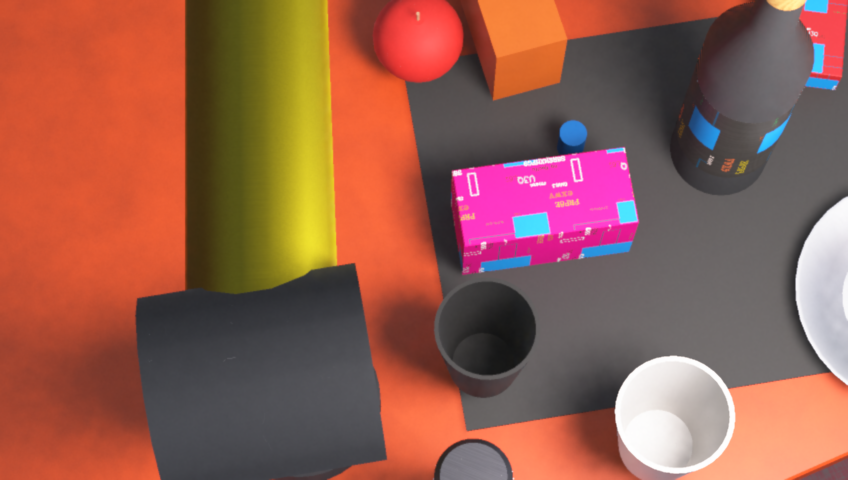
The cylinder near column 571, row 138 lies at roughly 1.4 m from the camera.
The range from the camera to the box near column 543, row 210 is 1.4 m.
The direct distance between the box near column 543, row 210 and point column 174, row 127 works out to 0.3 m.
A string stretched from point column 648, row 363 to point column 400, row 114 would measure 0.3 m.
